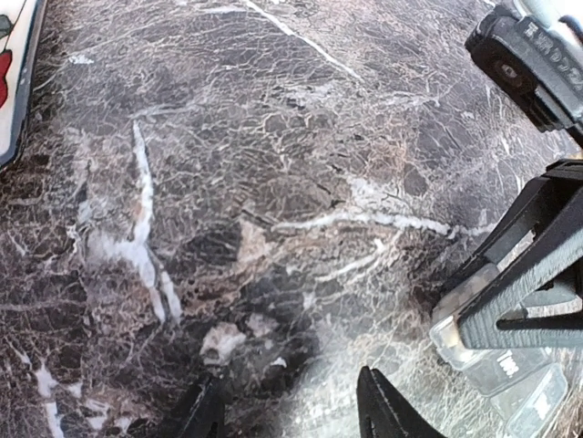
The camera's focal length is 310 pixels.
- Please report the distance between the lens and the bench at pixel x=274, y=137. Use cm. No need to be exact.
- The depth is 12 centimetres.
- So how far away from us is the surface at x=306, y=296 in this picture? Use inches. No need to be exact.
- Somewhere near 4 inches.
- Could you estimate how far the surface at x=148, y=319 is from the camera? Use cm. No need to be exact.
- Looks like 9 centimetres.
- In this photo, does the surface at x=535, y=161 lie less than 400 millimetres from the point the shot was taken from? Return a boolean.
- True
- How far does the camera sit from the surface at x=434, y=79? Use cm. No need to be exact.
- Looks like 17 centimetres.
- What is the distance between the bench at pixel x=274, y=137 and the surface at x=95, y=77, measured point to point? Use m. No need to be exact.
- I'd say 0.08 metres.
